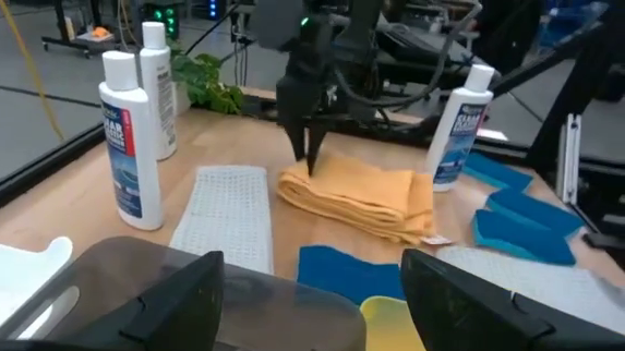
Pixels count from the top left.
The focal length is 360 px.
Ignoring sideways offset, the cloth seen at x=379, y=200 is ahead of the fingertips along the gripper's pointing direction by 0.310 meters.
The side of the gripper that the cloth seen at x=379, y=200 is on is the right.
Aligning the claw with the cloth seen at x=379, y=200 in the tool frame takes 0.111 meters to the right and 0.092 meters down.
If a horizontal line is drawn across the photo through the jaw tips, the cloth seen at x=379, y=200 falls above it.
